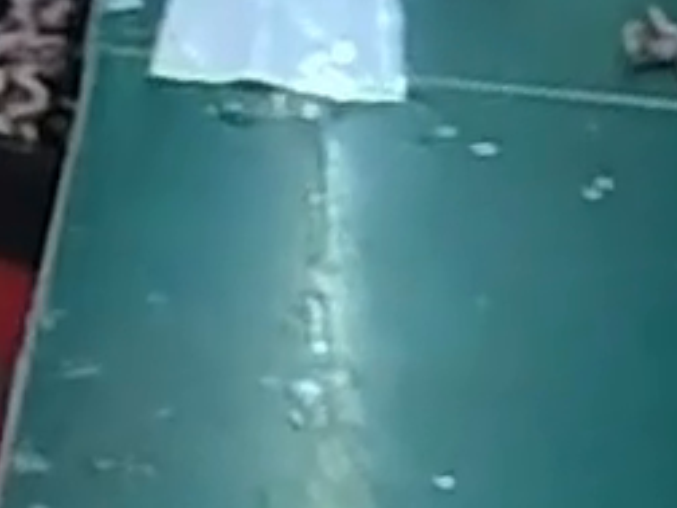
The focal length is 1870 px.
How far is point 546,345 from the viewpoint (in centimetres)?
60.8

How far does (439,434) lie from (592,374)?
0.061 meters

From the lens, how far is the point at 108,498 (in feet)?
1.713

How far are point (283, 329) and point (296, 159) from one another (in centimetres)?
10.6

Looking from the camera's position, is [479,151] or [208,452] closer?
[208,452]

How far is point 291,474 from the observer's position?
54.1 cm

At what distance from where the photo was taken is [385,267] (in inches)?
24.95

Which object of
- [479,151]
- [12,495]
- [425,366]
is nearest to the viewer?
[12,495]

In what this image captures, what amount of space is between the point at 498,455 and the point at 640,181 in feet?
0.607

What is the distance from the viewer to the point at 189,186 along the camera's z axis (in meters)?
0.661

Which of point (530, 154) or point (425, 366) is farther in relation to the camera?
point (530, 154)

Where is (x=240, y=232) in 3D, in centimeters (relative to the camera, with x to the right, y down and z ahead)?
(-3.3, -0.7, 63.7)

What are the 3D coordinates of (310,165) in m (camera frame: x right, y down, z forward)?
(-0.010, -0.032, 0.683)

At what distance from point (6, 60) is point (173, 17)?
376 millimetres

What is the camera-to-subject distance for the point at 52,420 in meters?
0.541

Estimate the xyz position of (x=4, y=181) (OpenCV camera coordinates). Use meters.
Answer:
(-0.187, -0.041, 1.069)

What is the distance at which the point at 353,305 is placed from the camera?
24.22 inches

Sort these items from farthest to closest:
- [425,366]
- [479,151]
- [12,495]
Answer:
[479,151]
[425,366]
[12,495]

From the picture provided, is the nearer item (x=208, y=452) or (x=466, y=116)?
(x=208, y=452)

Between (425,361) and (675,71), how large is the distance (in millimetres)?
237

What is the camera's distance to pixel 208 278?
614 mm

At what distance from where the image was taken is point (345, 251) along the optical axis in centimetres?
63.8

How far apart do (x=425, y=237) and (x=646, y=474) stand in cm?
13.8
